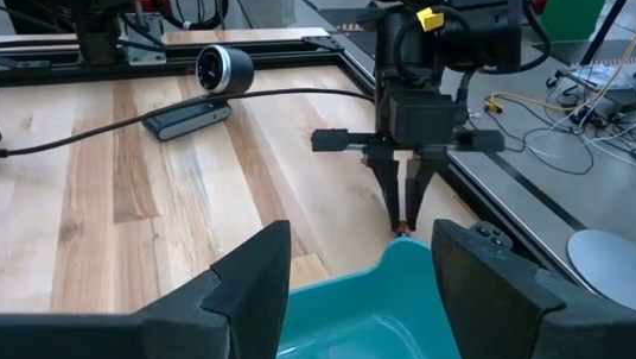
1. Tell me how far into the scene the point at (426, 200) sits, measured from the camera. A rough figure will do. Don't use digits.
Forty-three centimetres.
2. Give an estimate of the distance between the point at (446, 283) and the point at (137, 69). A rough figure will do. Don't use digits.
Fifty-eight centimetres.
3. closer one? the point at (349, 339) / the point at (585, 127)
The point at (349, 339).
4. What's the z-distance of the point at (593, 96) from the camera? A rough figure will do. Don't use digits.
Two hundred sixty-four centimetres.
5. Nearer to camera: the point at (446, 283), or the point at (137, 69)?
The point at (446, 283).
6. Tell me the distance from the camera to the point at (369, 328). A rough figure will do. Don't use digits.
Thirty centimetres.
